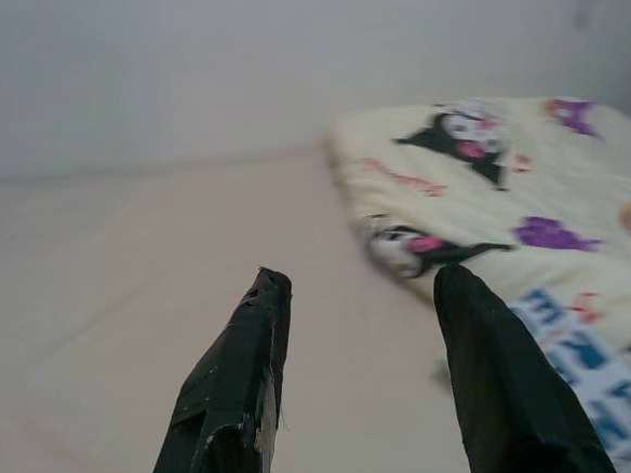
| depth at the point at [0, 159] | 88 centimetres |
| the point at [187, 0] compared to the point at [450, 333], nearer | the point at [450, 333] |
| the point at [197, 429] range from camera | 6 centimetres |
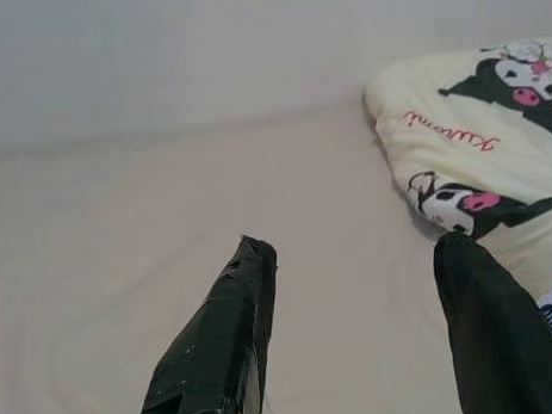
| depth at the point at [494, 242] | 55 centimetres |
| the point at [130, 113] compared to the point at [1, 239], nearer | the point at [1, 239] |
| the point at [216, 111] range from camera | 96 centimetres |
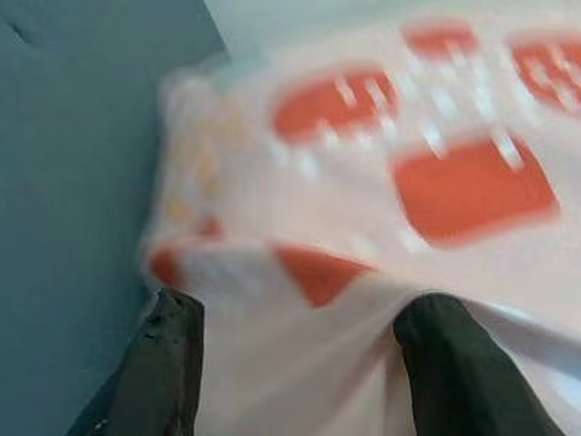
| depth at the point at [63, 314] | 25 centimetres |
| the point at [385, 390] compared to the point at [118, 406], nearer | the point at [118, 406] |
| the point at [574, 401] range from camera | 11 centimetres |
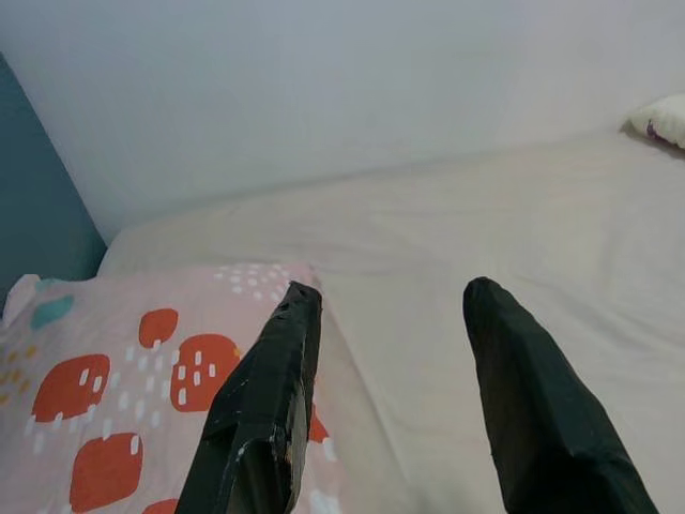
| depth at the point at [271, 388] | 7 centimetres |
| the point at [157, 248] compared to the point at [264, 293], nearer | the point at [264, 293] |
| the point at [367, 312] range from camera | 64 centimetres |
